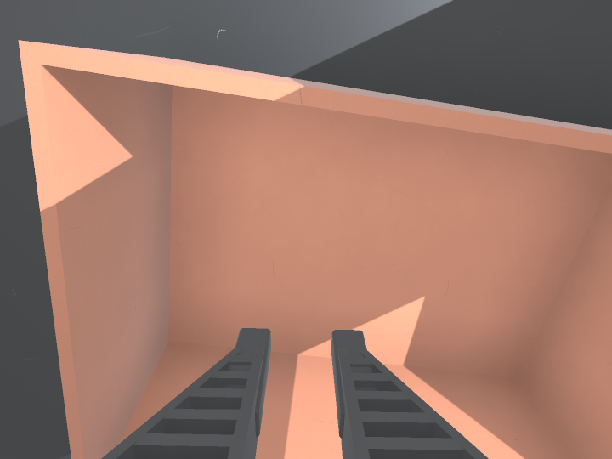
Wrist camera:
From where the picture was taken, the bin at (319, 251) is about 185 mm away.
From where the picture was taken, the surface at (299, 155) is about 167 mm away.
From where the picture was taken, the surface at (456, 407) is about 191 mm away.
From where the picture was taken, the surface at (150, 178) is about 144 mm away.
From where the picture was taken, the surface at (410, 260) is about 188 mm away.
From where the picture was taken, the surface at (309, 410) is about 176 mm away.
